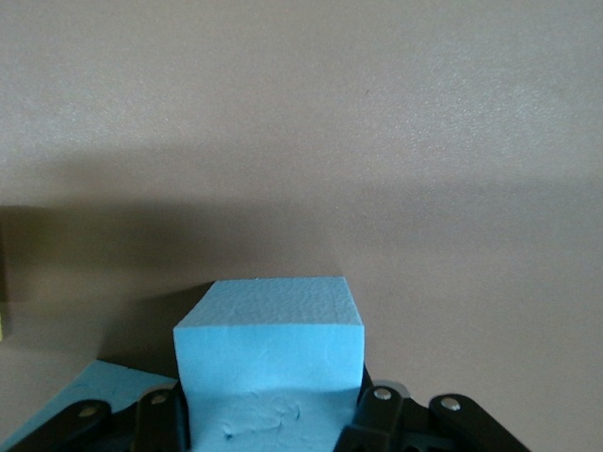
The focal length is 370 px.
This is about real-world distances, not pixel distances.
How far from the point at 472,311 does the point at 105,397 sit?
0.167 meters

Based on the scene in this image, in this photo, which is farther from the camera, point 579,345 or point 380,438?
point 579,345

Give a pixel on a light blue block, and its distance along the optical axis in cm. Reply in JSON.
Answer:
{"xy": [268, 354], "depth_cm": 10.7}

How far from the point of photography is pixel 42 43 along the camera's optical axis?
15.3 cm

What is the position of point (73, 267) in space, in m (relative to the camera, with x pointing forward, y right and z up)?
(0.166, -0.106, -0.019)

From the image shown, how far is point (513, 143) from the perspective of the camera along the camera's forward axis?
16.1 cm

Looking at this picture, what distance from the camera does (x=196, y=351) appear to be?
10.7 cm

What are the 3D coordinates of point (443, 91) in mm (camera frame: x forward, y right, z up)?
(157, 61, 59)

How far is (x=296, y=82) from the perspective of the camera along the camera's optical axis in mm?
156

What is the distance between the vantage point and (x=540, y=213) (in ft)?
0.544

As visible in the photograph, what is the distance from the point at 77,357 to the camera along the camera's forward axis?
0.566ft

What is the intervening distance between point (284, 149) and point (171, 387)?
10.2 centimetres

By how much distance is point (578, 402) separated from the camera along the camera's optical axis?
180 mm

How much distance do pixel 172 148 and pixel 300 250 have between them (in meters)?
0.072

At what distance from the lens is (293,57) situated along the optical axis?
0.154 m

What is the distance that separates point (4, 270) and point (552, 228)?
25.4 centimetres

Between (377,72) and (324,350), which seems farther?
(377,72)
